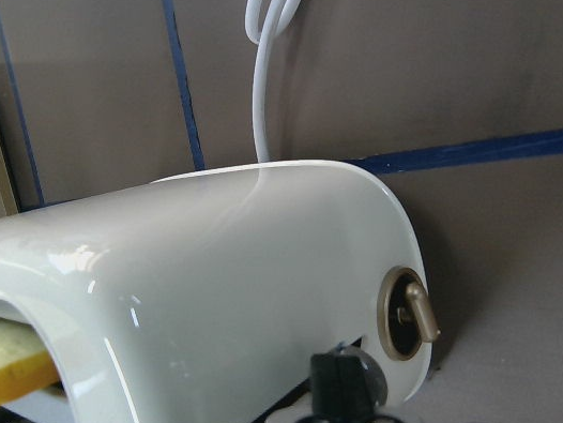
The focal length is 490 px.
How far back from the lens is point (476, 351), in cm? It's roughly 23.8 cm from the lens.
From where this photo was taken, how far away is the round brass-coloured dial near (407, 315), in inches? The depth is 8.1 in.
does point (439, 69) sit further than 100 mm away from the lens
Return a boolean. True
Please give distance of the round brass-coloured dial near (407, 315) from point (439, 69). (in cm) About 11.0 cm.
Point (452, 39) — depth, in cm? The camera is 21.3 cm from point (452, 39).
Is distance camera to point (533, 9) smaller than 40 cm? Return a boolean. True
